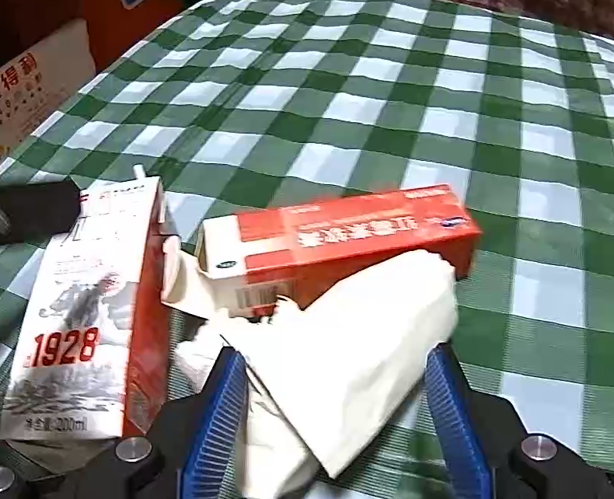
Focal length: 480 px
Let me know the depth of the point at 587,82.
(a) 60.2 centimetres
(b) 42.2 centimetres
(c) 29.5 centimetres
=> c
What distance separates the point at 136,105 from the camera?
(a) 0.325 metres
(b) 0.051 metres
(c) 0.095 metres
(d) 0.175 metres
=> a
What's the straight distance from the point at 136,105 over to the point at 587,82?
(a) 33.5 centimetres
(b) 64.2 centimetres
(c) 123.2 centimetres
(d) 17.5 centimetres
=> a
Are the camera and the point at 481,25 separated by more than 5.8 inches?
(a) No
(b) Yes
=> b
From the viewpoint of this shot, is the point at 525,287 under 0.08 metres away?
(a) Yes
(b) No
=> b
